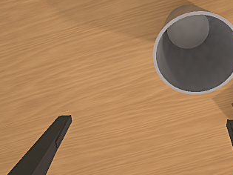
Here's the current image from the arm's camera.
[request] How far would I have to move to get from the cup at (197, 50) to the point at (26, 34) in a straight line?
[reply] About 214mm apart.
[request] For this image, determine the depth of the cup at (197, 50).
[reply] It's roughly 309mm from the lens.
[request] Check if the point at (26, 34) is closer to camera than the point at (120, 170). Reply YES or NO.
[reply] YES
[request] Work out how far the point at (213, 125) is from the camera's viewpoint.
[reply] Its depth is about 375mm.
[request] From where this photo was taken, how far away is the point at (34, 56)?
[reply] 362mm.
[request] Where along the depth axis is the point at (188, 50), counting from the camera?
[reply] The point at (188, 50) sits about 316mm away.
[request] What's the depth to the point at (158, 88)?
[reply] The depth is 358mm.
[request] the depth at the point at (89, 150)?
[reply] About 427mm from the camera.
